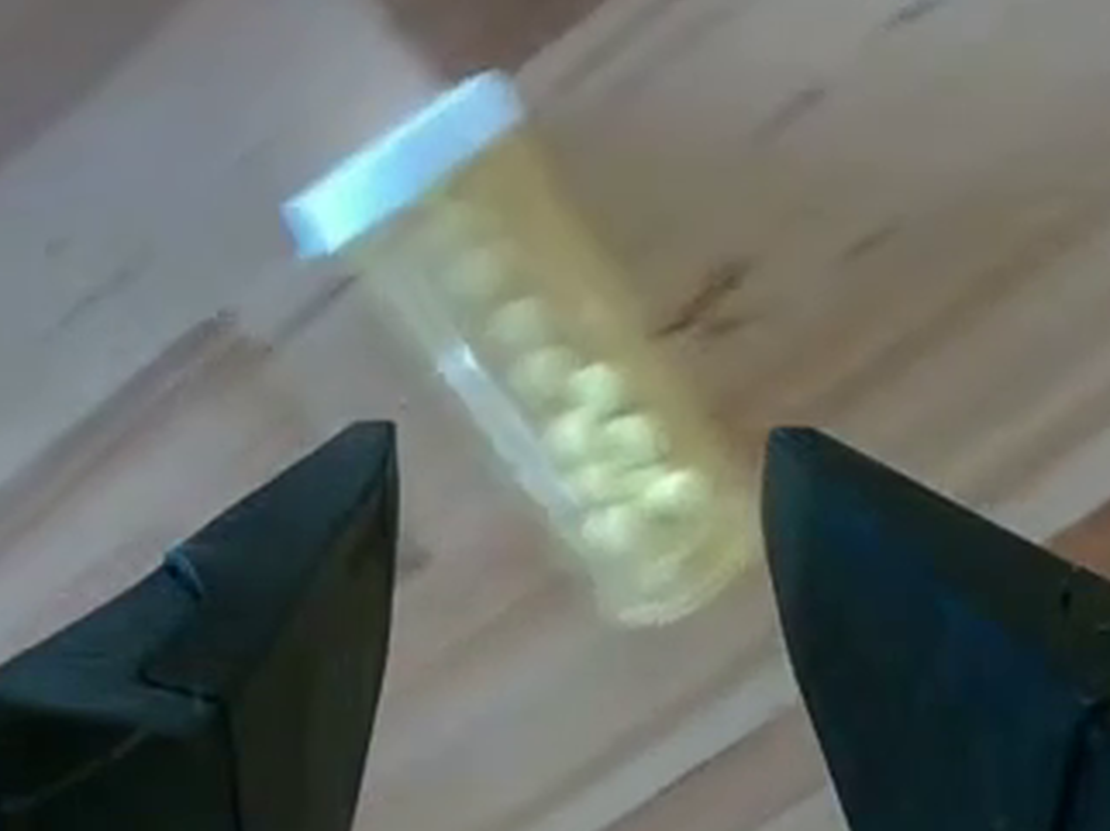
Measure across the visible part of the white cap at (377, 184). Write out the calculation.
True span: about 3.6 cm
Endpoints: (295, 243), (512, 90)
Span in the image = sqrt((512 - 295)^2 + (243 - 90)^2) = 266 px
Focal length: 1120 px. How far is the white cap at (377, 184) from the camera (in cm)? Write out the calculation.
Depth = focal length * true span / span in the image = 1120 * 3.6 / 266 = 15.2 cm
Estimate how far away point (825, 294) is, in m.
0.146
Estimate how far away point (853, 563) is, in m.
0.086
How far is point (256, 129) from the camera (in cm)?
14.9
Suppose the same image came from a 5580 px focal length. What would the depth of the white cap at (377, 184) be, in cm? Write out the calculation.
Depth = focal length * true span / span in the image = 5580 * 3.6 / 266 = 75.5 cm
